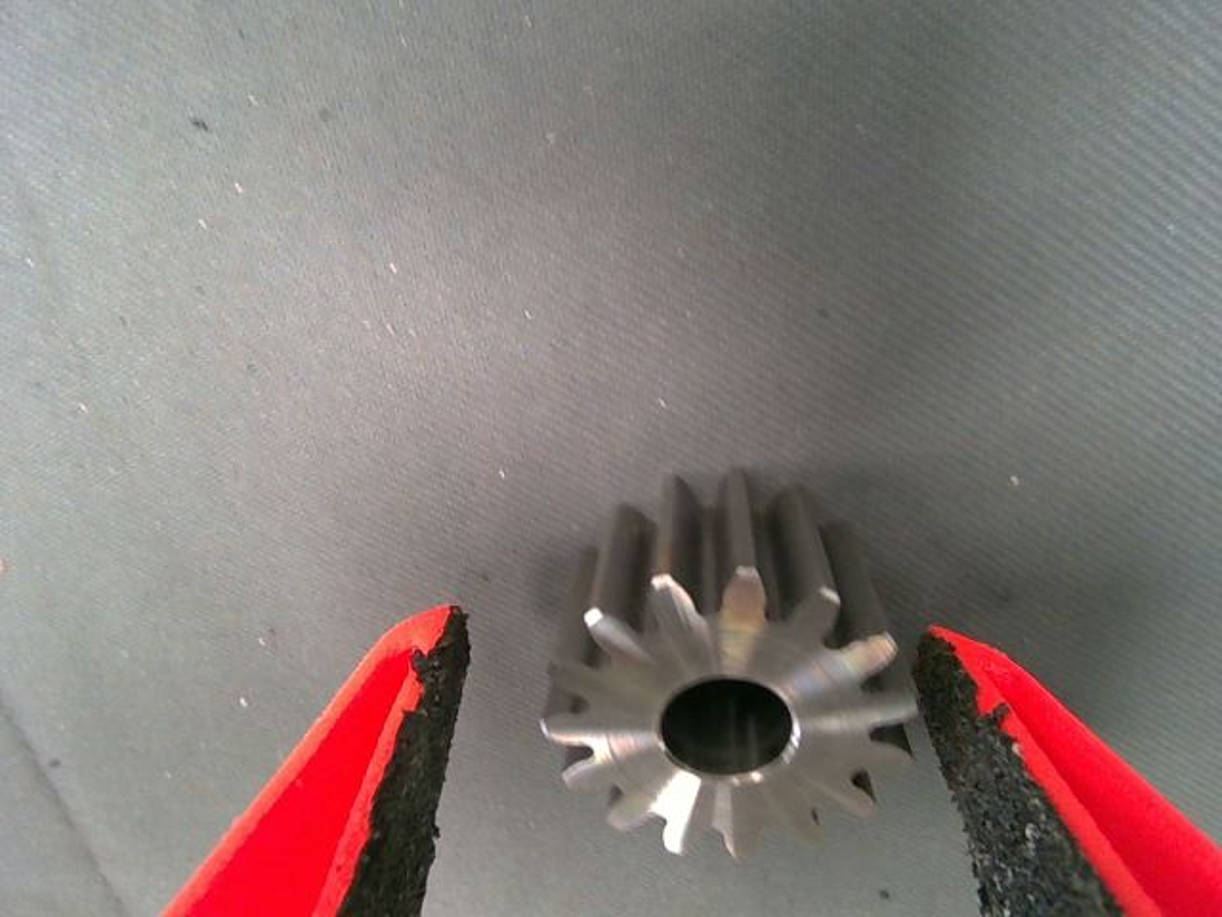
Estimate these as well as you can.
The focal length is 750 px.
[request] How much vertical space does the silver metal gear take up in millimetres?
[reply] 23
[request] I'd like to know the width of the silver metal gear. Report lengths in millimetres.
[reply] 39
